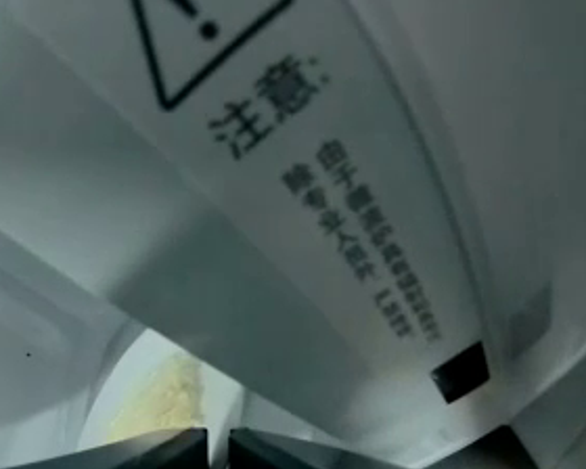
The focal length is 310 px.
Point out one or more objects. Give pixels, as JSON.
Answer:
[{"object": "plate", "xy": [151, 396]}]

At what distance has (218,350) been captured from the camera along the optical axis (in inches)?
1.97

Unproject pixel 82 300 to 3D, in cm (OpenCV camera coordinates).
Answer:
(-24.4, 7.3, 31.0)

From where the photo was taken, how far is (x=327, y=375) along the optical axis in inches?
2.33

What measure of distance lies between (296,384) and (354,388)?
0.01 metres

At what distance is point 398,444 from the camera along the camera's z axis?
0.287 feet

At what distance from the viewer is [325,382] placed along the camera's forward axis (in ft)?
0.20

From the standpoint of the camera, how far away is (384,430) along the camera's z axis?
0.258 feet

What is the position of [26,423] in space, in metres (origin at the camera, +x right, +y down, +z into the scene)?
(-0.261, 0.187, 0.207)

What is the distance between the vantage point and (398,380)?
0.07m

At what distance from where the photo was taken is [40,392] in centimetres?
24.3

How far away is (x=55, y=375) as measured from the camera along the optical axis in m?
0.27
